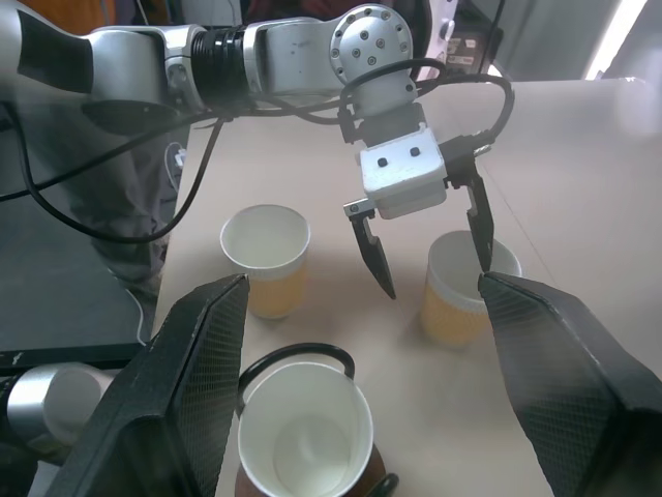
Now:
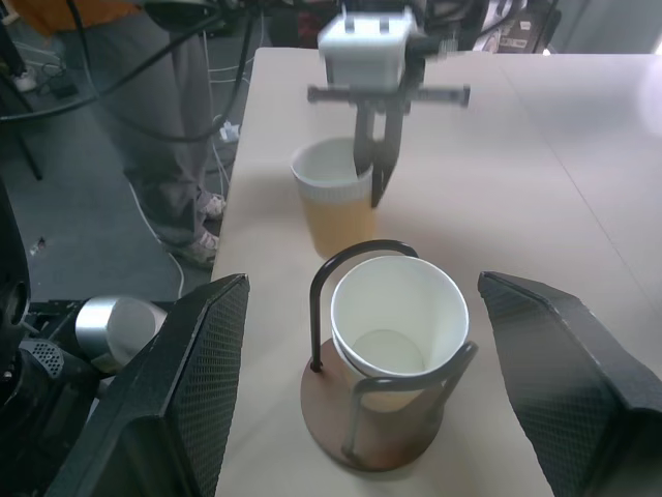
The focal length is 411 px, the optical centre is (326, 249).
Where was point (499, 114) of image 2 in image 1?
hidden
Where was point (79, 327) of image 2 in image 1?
[11, 407]
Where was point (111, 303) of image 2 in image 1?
[48, 376]
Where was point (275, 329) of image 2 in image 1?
hidden
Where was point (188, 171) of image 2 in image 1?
[140, 205]
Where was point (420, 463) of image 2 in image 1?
out of view
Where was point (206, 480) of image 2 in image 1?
on the gripper
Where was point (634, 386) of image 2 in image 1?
on the gripper
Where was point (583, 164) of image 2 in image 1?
[526, 198]
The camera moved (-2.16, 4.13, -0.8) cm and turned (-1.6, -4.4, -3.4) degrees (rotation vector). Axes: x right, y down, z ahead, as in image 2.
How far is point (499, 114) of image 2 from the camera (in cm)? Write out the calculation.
In image 1: hidden, so can't triangulate
Depth by eye ≈ 54.6 cm
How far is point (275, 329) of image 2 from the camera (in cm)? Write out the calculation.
In image 1: hidden, so can't triangulate
Depth by eye ≈ 32.7 cm
